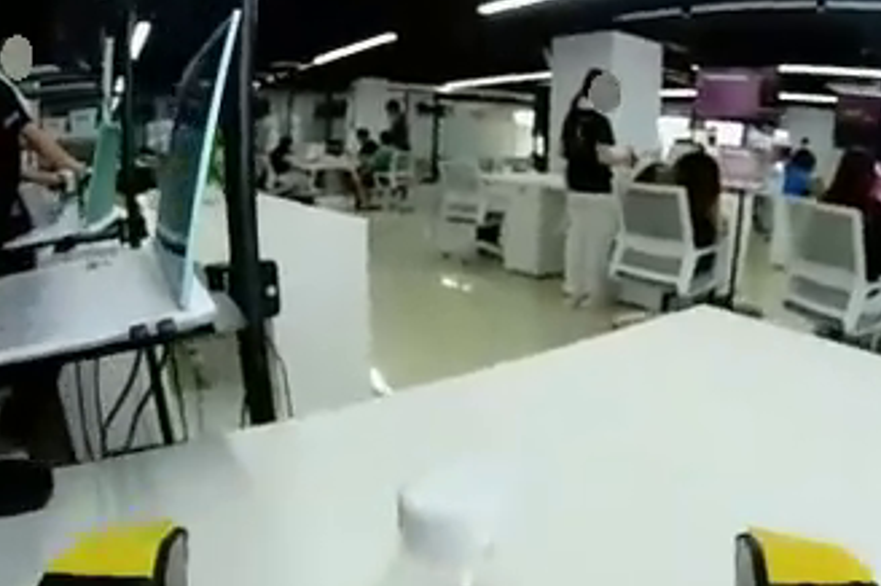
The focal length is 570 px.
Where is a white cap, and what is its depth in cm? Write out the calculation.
Pixel: (449, 506)
Opposite edges: (397, 501), (496, 517)
Span in pixels = sqrt((496 - 397)^2 + (517 - 501)^2) = 100 px
Real span ≈ 3.1 cm
Distance from the camera = focal length * real span / span in pixels = 570 * 3.1 / 100 = 17.7 cm
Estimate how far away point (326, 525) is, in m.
0.405
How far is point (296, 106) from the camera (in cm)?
505.5
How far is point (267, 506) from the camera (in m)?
0.421
